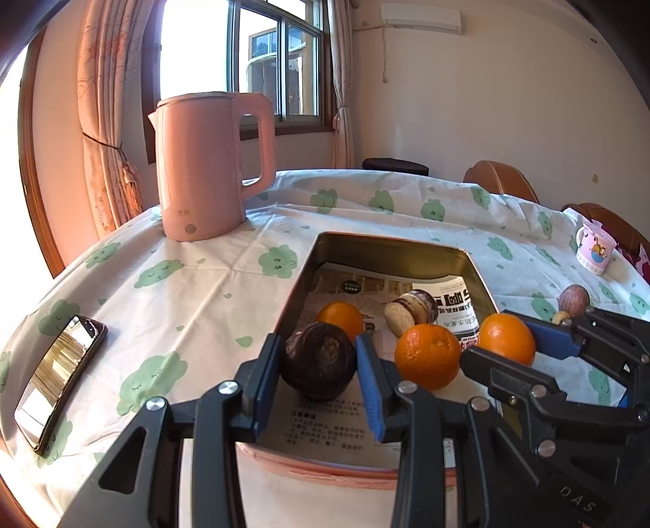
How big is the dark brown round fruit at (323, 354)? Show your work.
Physical span ≈ 3.5 cm
Endpoints: (296, 390), (342, 330)
Apparent span = √((342 − 296)² + (390 − 330)²) = 76 px
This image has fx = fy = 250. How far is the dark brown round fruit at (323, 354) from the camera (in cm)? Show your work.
Distance = focal length × physical span ÷ apparent span = 250 × 3.5 ÷ 76 = 11.5 cm
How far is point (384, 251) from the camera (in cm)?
23.3
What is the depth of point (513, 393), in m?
0.070
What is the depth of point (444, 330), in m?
0.141
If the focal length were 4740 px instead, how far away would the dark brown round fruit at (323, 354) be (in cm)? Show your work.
Distance = focal length × physical span ÷ apparent span = 4740 × 3.5 ÷ 76 = 218.3 cm
